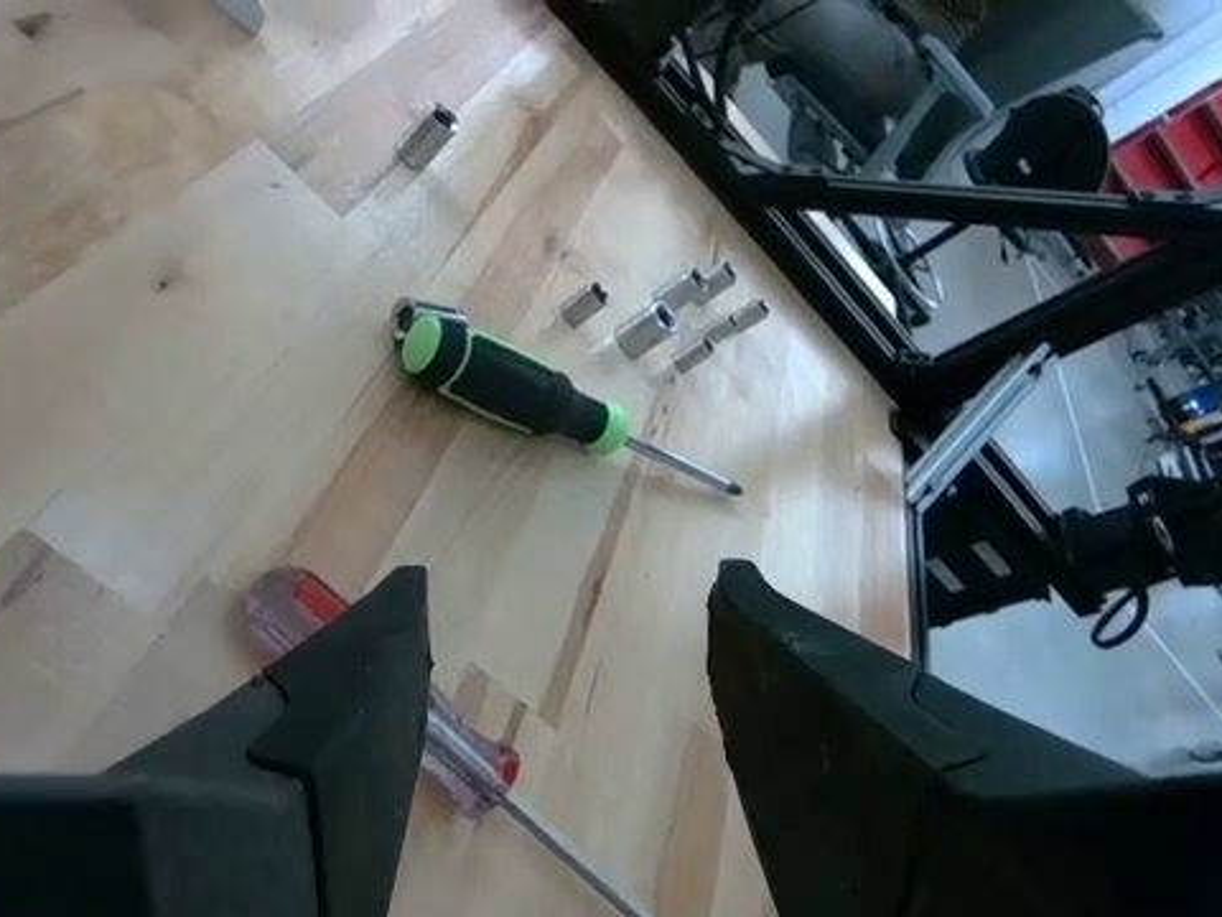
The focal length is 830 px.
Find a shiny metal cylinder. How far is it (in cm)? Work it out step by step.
Position in the image: (434, 128)
Edges: (404, 161), (452, 112)
Span in pixels = √((452 − 404)² + (161 − 112)²) = 69 px
True span ≈ 3.3 cm
Depth = focal length × true span / span in pixels = 830 × 3.3 / 69 = 39.7 cm
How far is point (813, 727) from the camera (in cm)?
7.6
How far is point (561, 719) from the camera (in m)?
0.297
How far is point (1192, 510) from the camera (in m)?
0.670
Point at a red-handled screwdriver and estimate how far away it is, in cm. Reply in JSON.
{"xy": [294, 602], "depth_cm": 23.2}
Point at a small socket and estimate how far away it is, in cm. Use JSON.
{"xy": [586, 301], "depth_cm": 40.1}
